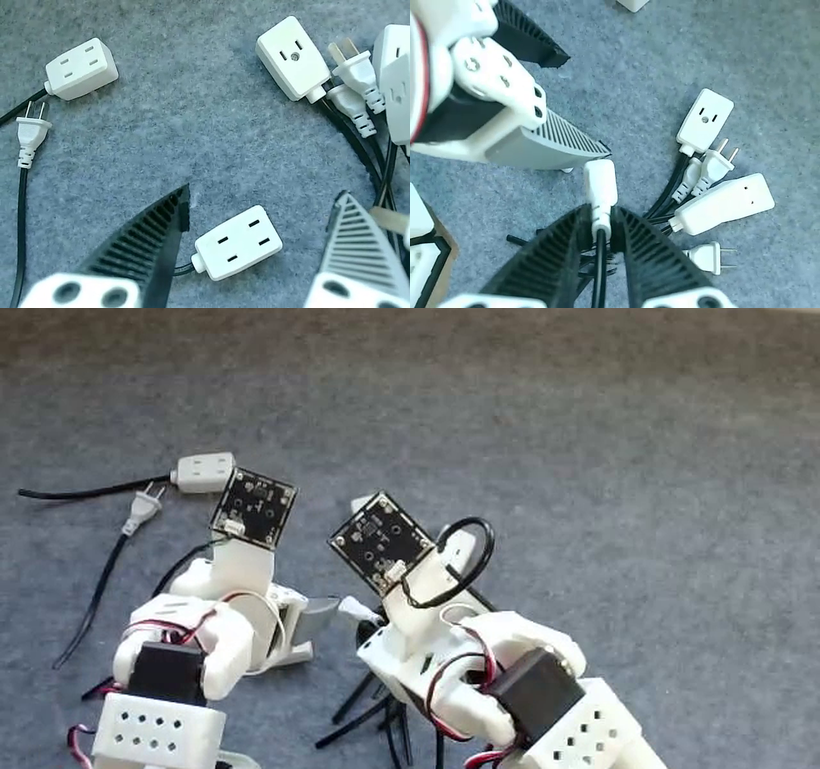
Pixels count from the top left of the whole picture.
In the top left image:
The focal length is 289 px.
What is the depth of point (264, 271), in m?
0.18
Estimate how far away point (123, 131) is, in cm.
21.7
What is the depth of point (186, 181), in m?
0.20
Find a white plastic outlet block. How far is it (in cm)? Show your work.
Position in the image: (239, 243)
Edges: (194, 267), (273, 225)
Size in the image = √((273 - 194)² + (267 - 225)²) = 89 px
True size ≈ 5.4 cm
Distance = focal length · true size / size in the image = 289 · 5.4 / 89 = 17.5 cm
